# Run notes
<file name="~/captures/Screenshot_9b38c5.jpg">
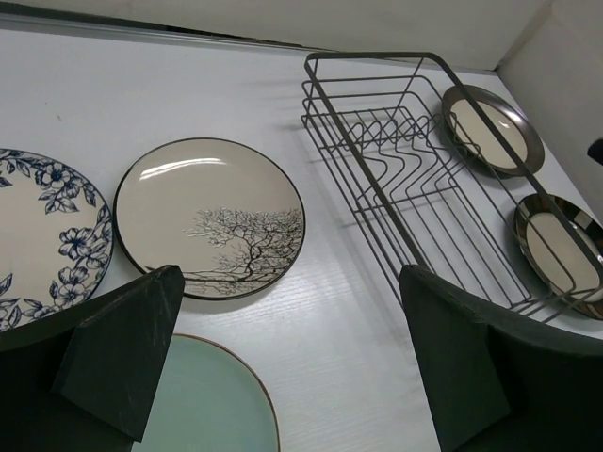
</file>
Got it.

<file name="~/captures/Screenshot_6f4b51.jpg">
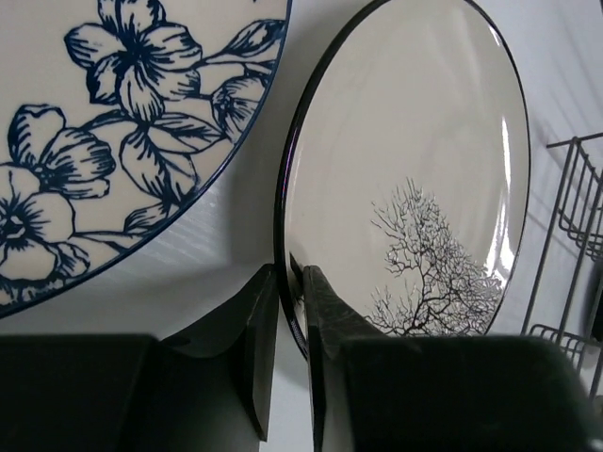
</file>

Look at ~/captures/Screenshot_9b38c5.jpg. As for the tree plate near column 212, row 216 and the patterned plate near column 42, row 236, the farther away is the tree plate.
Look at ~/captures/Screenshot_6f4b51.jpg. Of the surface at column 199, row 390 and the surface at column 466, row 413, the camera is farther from the surface at column 199, row 390.
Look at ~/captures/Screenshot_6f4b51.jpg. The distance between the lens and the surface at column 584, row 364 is 0.493 metres.
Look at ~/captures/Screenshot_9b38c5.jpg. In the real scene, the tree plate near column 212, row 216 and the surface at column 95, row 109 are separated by 0.205 metres, point to point.
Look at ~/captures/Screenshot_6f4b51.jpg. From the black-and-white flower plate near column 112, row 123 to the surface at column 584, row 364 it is 0.619 metres.
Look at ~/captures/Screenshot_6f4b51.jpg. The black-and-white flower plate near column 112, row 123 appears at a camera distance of 0.104 metres.
